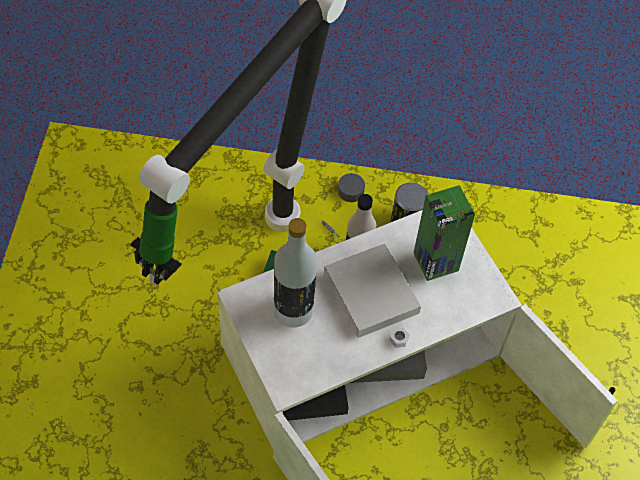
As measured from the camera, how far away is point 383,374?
7.645 ft

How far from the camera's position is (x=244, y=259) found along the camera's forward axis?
8.236 feet

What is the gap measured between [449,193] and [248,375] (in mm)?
527

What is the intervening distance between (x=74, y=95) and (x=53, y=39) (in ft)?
0.84

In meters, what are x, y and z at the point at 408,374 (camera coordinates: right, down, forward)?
(0.180, 0.273, 2.340)

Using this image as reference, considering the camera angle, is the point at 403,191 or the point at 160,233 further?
the point at 403,191

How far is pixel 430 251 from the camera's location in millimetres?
2174

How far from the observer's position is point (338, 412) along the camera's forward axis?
7.555 ft

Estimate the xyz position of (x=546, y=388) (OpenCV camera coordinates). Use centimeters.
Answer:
(45.4, 29.8, 231.2)

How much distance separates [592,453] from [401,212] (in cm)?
63.7

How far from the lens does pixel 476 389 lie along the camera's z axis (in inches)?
93.34

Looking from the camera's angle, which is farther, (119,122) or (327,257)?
(119,122)

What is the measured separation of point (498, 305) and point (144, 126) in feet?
5.98

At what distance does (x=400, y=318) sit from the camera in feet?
7.18

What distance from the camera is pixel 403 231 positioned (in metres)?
2.31

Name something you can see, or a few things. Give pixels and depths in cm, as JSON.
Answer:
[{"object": "bottle", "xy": [295, 278], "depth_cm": 202.3}, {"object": "box", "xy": [371, 290], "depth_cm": 219.6}]

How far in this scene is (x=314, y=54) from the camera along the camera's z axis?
7.087 ft
